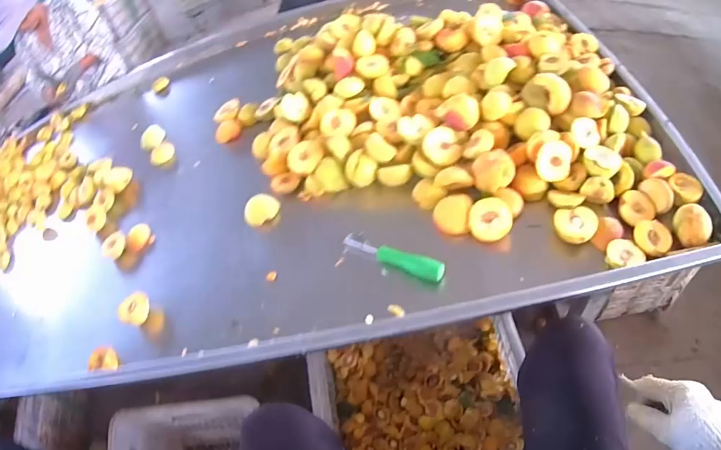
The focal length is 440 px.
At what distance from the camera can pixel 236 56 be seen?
4.117ft

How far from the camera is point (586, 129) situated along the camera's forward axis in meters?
0.68

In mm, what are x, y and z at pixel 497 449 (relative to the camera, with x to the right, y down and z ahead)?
(230, 378, 649)

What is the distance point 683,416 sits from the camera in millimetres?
311

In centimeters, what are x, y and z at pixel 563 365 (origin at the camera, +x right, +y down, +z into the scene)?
(26.2, 17.8, 50.3)

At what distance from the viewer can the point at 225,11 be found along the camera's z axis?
2347 millimetres

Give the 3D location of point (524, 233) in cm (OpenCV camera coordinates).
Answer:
(25.8, 0.9, 66.0)

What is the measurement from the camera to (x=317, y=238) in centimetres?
72.1

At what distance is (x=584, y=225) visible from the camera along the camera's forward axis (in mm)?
602

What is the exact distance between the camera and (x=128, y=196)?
969 mm

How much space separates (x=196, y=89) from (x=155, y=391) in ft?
2.81

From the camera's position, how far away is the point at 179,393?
102.5 cm

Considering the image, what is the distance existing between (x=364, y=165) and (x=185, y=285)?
37.7 centimetres

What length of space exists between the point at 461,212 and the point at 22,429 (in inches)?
45.15

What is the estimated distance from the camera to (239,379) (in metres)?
0.99

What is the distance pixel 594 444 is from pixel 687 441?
0.470 ft
